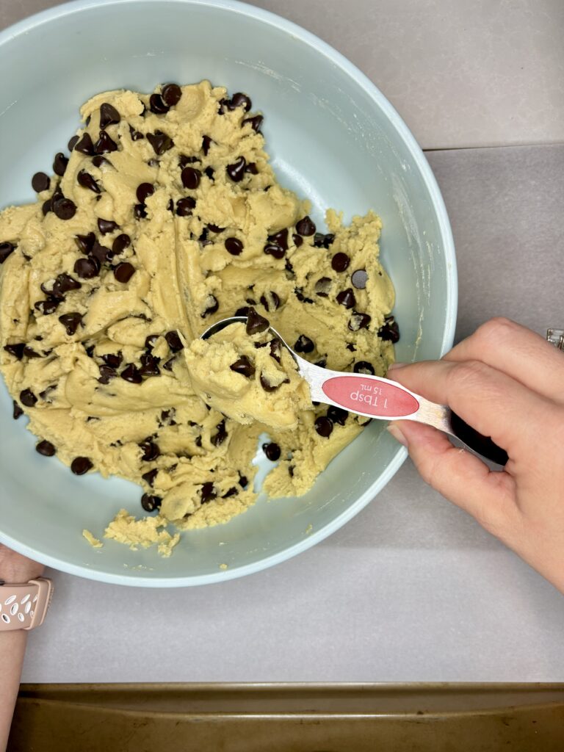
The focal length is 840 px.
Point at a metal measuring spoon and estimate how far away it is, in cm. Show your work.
Position in the image: (378, 397)
Edges: (209, 327), (507, 456)
Size in the image = sqrt((507 - 209)^2 + (456 - 327)^2) = 325 px
Actual size ≈ 13.6 cm
Distance = focal length * actual size / size in the image = 840 * 13.6 / 325 = 35.2 cm
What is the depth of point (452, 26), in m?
0.435
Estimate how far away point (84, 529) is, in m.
0.411
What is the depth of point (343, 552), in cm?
44.0
